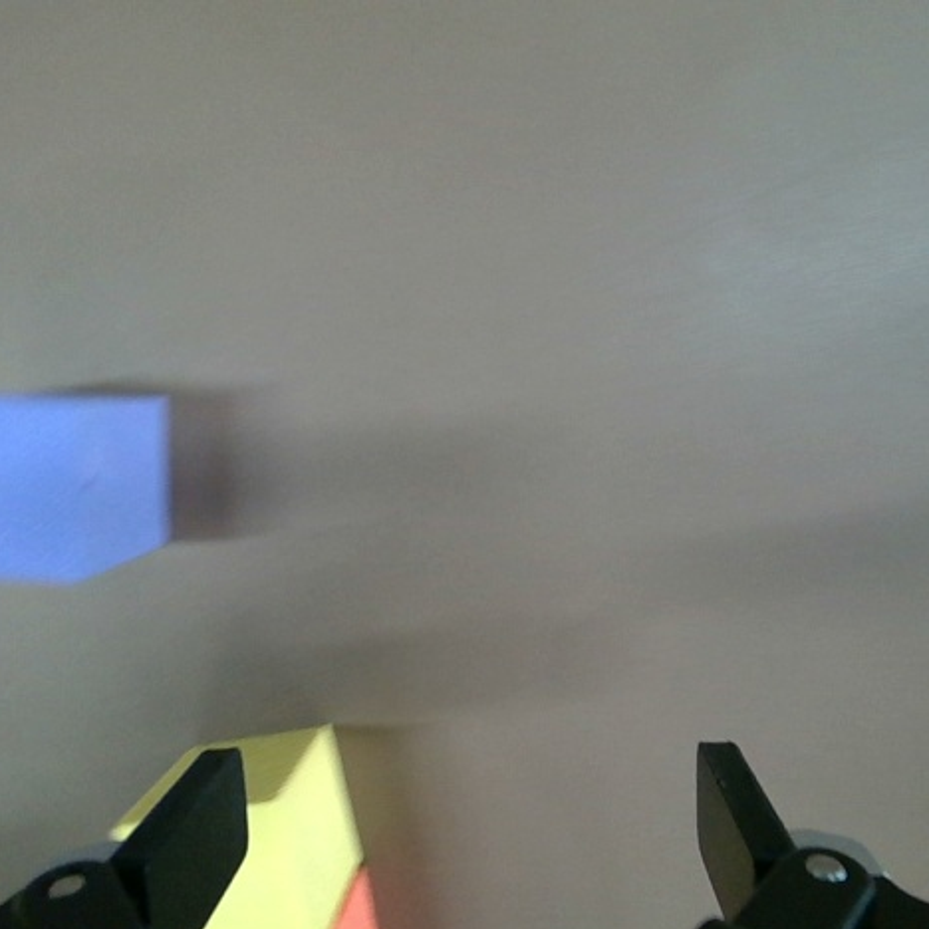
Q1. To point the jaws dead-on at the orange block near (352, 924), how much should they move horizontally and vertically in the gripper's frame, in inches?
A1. 2.3 inches left, then 5.4 inches down

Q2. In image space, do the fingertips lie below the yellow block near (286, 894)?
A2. no

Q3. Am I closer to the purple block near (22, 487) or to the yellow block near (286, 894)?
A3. the yellow block

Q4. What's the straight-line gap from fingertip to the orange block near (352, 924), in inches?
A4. approx. 7.8 inches

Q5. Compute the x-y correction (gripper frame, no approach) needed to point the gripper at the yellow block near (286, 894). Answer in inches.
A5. 2.7 inches left, then 3.7 inches down

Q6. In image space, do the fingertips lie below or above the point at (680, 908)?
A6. above

